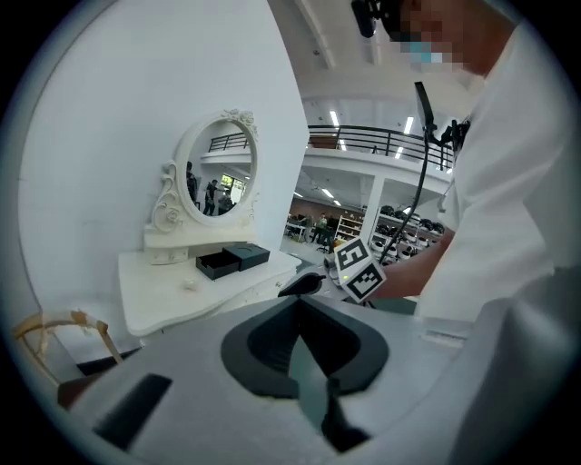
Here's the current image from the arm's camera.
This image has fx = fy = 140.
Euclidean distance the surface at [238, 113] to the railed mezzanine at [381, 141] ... 409 centimetres
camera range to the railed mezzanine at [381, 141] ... 303 centimetres
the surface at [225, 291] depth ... 49 centimetres
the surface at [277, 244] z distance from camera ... 174 centimetres
